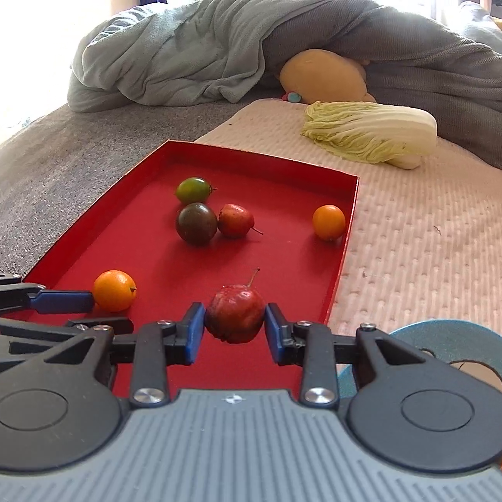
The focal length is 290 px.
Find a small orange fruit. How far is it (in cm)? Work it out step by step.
Position in the image: (329, 221)
Opposite edges: (327, 205), (330, 241)
Apparent span = √((330 - 327)² + (241 - 205)²) = 36 px
Physical span ≈ 3.2 cm
Distance = focal length · physical span / apparent span = 290 · 3.2 / 36 = 25.8 cm
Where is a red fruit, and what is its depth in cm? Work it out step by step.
Position in the image: (235, 220)
Opposite edges: (218, 223), (253, 217)
Apparent span = √((253 - 218)² + (223 - 217)²) = 36 px
Physical span ≈ 3.2 cm
Distance = focal length · physical span / apparent span = 290 · 3.2 / 36 = 25.8 cm
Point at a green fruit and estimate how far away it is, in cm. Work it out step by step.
Position in the image: (193, 190)
Opposite edges: (175, 193), (211, 187)
Apparent span = √((211 - 175)² + (193 - 187)²) = 36 px
Physical span ≈ 3.9 cm
Distance = focal length · physical span / apparent span = 290 · 3.9 / 36 = 31.4 cm
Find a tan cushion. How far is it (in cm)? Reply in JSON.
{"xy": [324, 75], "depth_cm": 44.9}
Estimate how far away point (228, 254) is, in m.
0.26
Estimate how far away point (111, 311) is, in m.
0.21
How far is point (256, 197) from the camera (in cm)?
30.9
